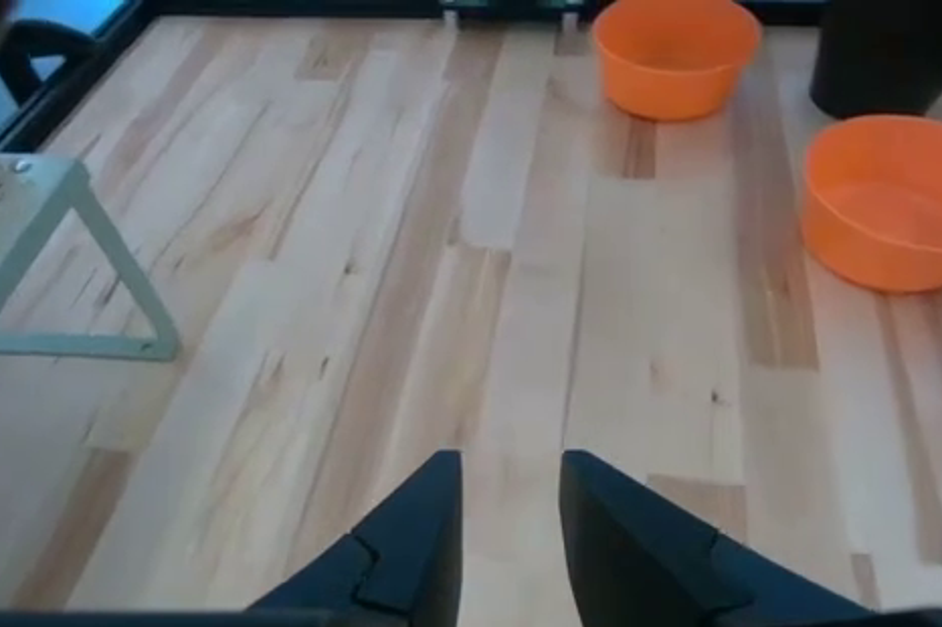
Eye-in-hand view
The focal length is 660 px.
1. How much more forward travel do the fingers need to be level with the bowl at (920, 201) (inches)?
Around 12.9 in to go.
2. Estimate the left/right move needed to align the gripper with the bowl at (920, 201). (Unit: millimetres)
I'd say 284 mm to the right.
